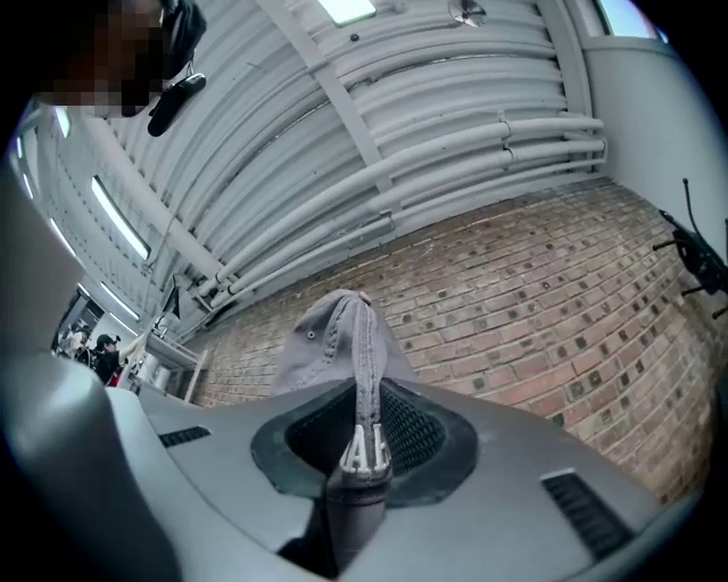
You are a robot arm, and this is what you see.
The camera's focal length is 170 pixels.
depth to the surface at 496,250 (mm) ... 660
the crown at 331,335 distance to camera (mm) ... 135
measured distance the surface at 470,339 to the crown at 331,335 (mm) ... 530
